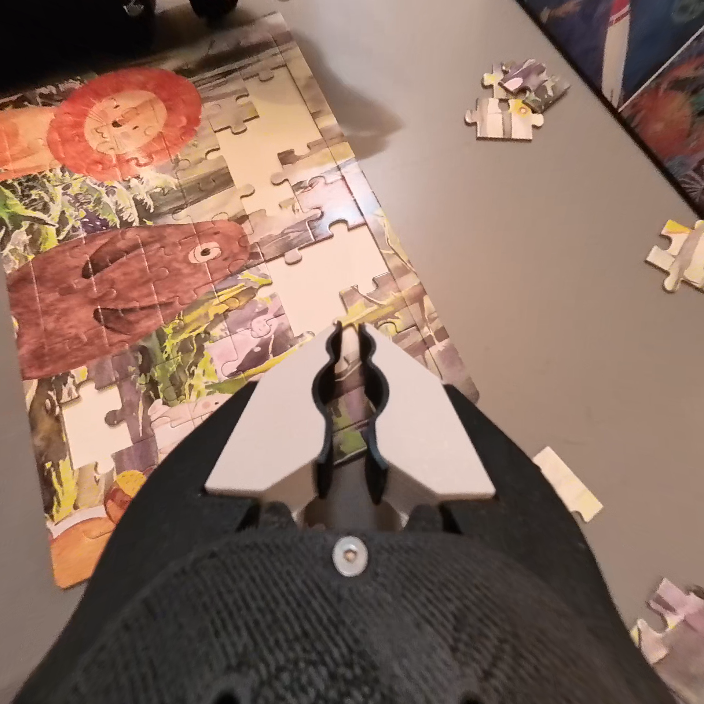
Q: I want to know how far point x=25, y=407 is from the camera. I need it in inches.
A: 6.0 inches
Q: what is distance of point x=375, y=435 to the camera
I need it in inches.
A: 3.0 inches
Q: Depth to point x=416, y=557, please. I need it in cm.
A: 5.0 centimeters
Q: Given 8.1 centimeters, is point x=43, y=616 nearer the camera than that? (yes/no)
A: No
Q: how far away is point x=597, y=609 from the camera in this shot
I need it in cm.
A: 4.7 centimeters
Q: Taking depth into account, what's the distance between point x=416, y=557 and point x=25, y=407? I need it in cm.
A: 20.7 centimeters
